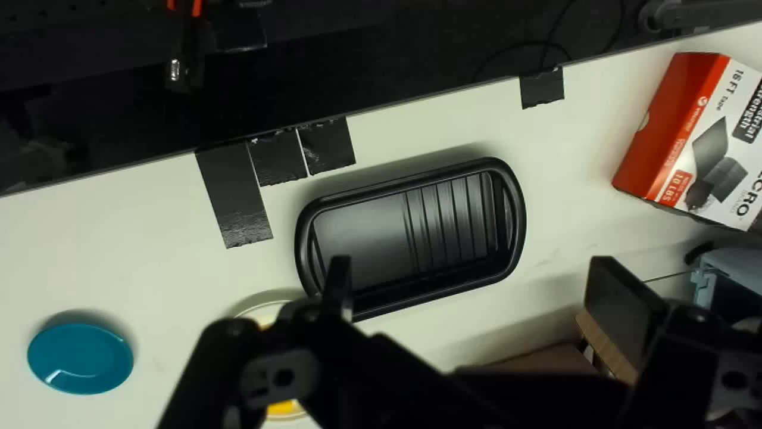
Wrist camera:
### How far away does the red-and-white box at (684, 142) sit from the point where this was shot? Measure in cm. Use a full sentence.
The distance between the lens and the red-and-white box at (684, 142) is 45.9 cm.

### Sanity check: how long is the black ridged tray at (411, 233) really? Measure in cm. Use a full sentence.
The length of the black ridged tray at (411, 233) is about 25.5 cm.

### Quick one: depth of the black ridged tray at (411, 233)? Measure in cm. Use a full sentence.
The black ridged tray at (411, 233) appears at a camera distance of 49.1 cm.

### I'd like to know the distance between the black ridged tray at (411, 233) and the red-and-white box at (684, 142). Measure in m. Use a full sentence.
Measured in 3D, the distance from the black ridged tray at (411, 233) to the red-and-white box at (684, 142) is 0.302 m.

